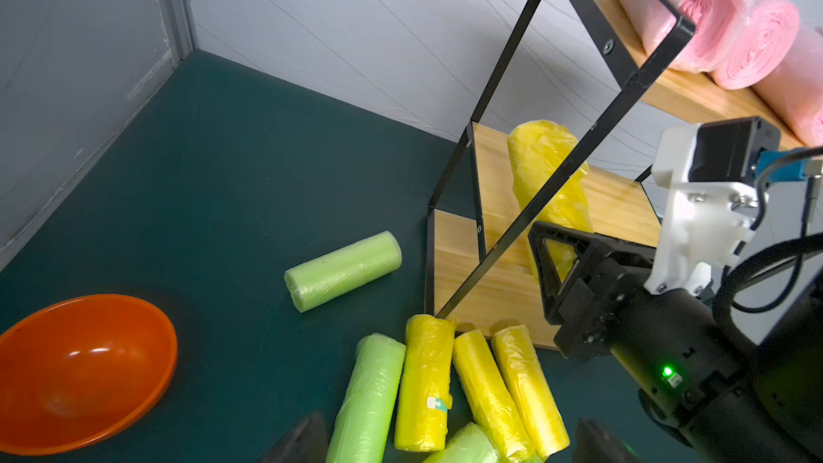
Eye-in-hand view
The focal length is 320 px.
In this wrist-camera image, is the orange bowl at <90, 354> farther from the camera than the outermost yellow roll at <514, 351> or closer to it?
closer
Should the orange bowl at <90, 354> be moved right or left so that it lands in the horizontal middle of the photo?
right
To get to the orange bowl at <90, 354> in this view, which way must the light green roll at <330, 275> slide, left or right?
left
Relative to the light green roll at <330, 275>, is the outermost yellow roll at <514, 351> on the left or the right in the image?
right
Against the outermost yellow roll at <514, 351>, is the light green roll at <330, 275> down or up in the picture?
up
